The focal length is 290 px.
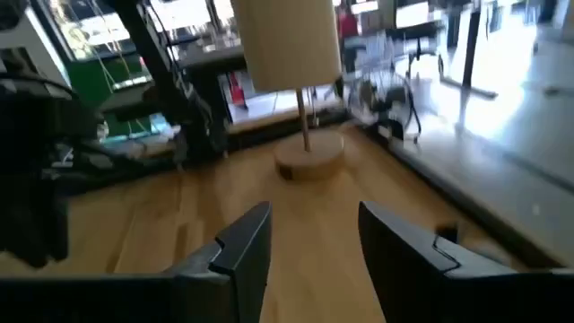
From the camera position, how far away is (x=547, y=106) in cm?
247.3

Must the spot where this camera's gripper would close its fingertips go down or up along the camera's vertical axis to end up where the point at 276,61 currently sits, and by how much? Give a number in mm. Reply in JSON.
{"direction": "up", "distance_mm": 170}

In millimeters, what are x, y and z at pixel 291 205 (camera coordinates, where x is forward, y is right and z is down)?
(482, 0, 71)

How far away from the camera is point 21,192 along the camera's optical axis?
0.234 metres

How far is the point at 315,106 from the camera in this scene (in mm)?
811

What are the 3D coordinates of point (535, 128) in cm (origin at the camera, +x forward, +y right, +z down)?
(222.3, 187.4, -26.2)

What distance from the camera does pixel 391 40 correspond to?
364.3cm

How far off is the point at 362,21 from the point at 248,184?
2232 mm

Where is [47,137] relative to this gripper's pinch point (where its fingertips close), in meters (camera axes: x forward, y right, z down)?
(0.132, -0.214, -0.039)

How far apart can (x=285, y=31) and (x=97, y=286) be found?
434 mm

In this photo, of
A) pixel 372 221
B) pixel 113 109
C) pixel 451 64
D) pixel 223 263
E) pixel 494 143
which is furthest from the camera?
pixel 451 64

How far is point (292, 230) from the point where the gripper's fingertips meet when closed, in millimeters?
334

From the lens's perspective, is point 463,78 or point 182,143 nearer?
point 182,143

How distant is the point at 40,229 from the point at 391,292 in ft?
0.944

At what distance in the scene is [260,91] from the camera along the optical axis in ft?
1.561

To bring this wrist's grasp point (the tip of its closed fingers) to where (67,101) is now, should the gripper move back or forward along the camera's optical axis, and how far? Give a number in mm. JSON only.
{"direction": "forward", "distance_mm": 135}

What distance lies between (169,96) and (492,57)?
4379mm

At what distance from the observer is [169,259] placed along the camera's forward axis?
42.4 cm

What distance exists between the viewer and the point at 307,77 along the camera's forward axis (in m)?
0.451

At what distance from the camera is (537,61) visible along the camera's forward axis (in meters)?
3.345

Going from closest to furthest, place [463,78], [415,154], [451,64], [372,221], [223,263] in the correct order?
1. [223,263]
2. [372,221]
3. [415,154]
4. [463,78]
5. [451,64]

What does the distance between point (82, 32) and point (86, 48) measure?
14.2 cm

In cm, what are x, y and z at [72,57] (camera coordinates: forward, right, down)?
(292.6, -222.4, -106.2)

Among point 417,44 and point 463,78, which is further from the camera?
point 417,44

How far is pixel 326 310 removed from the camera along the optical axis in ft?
1.037

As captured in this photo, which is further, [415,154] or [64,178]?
[415,154]

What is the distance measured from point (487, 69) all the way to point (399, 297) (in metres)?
4.200
